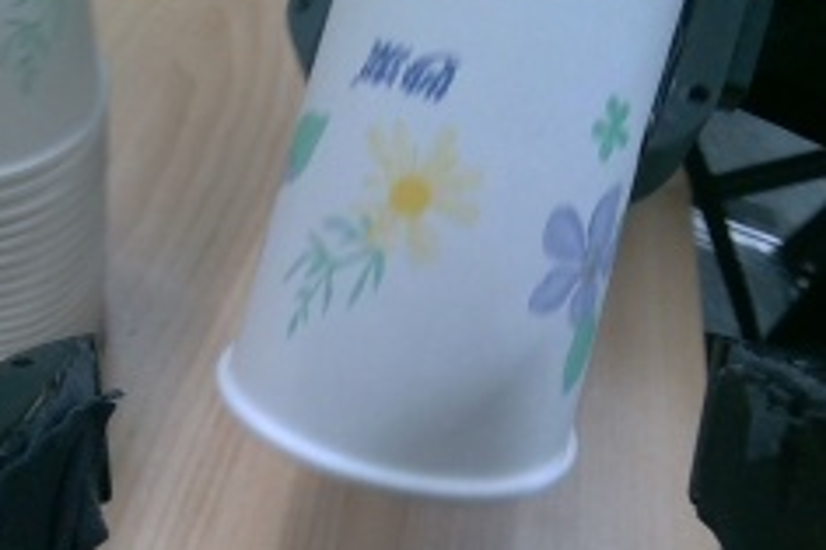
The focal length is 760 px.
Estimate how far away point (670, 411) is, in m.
0.300
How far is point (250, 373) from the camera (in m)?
0.130
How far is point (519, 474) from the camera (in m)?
0.128
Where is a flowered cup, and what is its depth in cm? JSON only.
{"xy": [404, 362], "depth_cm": 11.8}
